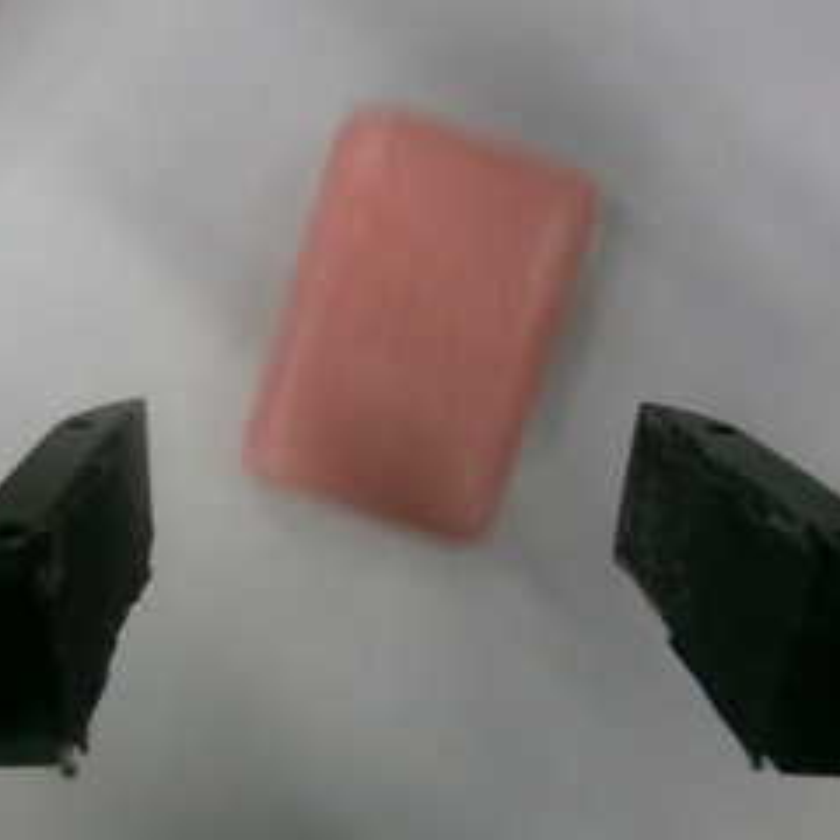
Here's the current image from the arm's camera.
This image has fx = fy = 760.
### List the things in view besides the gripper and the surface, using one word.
Soap

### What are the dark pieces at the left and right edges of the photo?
The gripper's fingers

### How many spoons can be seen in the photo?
There are no spoons in the photo.

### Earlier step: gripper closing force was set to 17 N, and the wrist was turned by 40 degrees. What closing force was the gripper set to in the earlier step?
The gripper's closing force was set to 17 N.

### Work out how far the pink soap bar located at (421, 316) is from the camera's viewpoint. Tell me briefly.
144 millimeters, roughly.

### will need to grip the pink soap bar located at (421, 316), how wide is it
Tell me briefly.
Somewhere near 51 millimeters.

